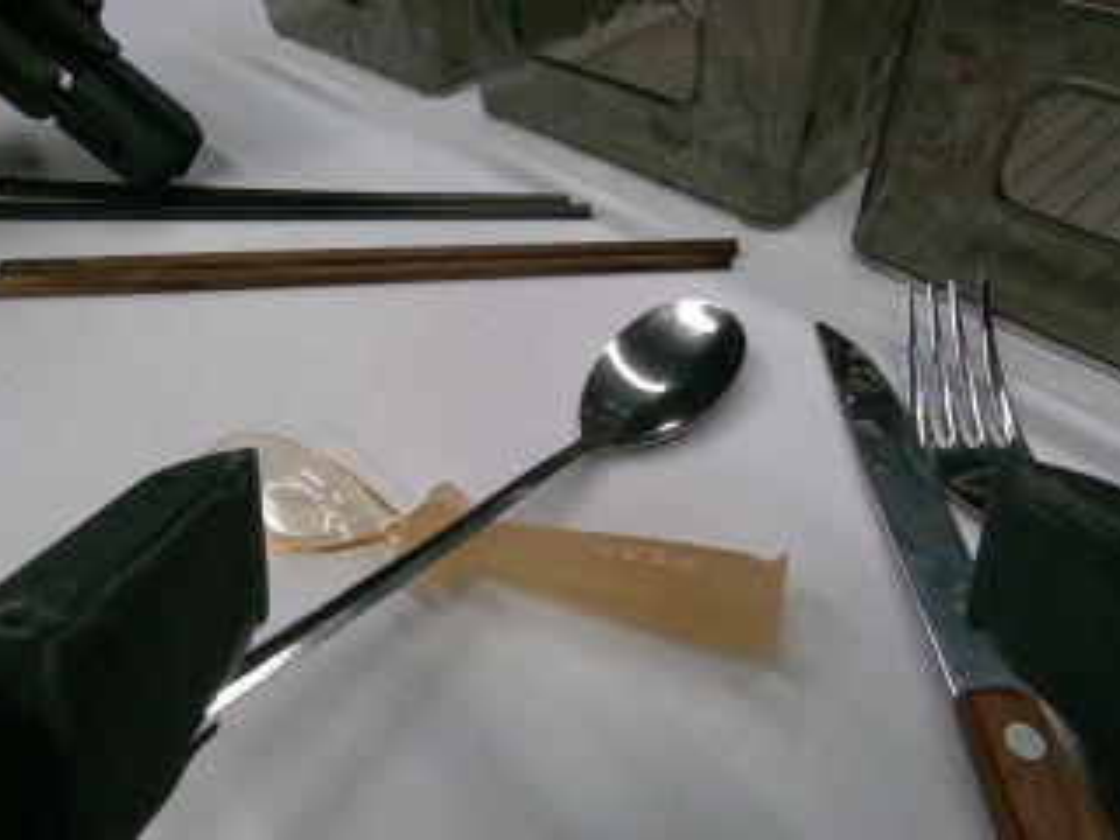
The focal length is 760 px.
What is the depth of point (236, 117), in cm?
34.1
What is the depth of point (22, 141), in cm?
34.5
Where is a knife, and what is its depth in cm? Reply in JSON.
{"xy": [1020, 761], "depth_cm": 12.1}
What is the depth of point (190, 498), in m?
0.07
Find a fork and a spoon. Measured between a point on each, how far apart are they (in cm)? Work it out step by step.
Fork: at (967, 432), depth ≈ 17.5 cm
Spoon: at (666, 372), depth ≈ 19.0 cm
Offset across the image ≈ 6.9 cm
Depth offset = 19.0 − 17.5 = 1.5 cm
Total distance = √(offset across the image² + depth offset²) = √(6.9² + 1.5²) = 7.1 cm
